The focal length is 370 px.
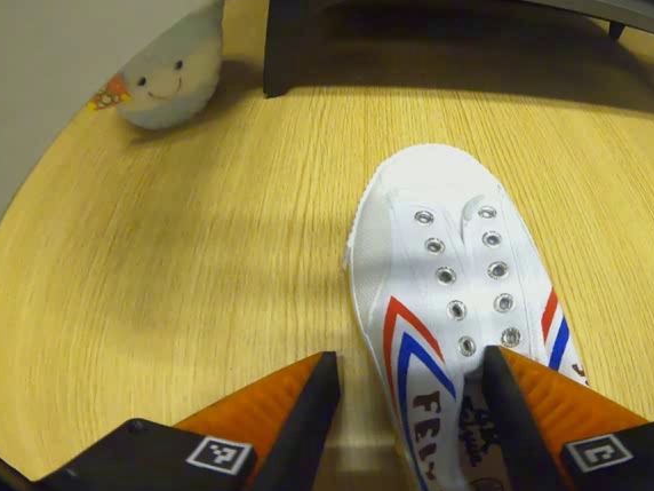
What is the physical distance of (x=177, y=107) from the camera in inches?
10.70

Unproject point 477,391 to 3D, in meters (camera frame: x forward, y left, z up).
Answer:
(0.136, -0.059, -0.074)

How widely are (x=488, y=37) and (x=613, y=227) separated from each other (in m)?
0.294

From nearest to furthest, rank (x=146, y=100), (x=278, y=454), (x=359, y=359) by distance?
(x=278, y=454) < (x=359, y=359) < (x=146, y=100)

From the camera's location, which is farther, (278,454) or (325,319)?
(325,319)

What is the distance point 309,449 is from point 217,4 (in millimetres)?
310

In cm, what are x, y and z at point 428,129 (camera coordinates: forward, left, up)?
(25.0, -7.3, 9.7)

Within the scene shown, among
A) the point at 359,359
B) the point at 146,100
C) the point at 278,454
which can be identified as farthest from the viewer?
the point at 146,100

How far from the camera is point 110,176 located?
0.843 feet

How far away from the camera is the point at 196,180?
245 millimetres

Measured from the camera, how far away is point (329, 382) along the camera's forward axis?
0.144m

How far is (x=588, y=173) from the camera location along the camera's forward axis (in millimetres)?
213

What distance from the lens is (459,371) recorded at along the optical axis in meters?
0.137

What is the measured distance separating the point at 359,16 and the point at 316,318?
39.6 centimetres

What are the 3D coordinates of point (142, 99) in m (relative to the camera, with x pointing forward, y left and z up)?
(0.242, 0.154, 0.120)

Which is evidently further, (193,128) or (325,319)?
(193,128)

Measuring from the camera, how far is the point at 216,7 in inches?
8.50

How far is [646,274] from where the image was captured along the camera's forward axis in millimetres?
169

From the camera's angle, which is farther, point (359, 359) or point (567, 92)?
point (567, 92)

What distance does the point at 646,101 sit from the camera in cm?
25.2

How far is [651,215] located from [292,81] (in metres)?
0.326

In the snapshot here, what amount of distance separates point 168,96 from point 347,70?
163 mm

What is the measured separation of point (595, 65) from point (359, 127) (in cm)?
31.2
